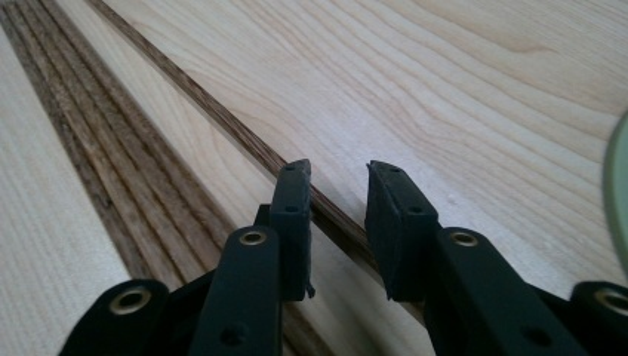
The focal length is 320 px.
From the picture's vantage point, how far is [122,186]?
119 mm

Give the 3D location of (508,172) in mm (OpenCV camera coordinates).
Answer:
(71, -2, 116)

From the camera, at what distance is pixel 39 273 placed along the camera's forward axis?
4.29 inches

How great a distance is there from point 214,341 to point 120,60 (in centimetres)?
15.5

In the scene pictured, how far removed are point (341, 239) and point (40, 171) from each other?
12.2cm

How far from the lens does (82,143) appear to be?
130mm

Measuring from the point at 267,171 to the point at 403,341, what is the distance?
2.85 inches

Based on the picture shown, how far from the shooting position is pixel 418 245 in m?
0.072

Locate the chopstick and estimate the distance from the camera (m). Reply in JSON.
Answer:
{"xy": [184, 89], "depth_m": 0.142}

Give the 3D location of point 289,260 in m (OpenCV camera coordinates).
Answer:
(-0.006, 0.019, 0.075)

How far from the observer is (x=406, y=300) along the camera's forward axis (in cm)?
7.6

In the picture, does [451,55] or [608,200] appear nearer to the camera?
[608,200]

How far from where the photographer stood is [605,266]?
0.329 feet

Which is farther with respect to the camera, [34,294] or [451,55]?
[451,55]

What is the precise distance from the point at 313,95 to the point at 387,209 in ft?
0.244

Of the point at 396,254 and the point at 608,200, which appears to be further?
the point at 608,200

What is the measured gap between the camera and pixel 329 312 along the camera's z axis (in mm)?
99

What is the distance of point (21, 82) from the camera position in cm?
15.0
